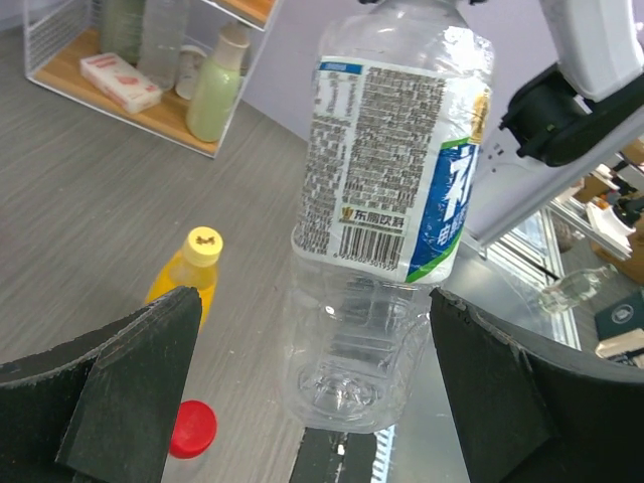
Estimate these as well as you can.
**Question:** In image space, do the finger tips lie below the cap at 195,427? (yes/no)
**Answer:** no

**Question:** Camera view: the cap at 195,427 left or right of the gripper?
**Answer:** left

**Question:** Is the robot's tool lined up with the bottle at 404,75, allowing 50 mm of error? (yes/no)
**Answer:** no

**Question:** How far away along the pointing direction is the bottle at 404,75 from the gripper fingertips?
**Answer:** 36 mm

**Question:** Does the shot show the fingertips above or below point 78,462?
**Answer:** above

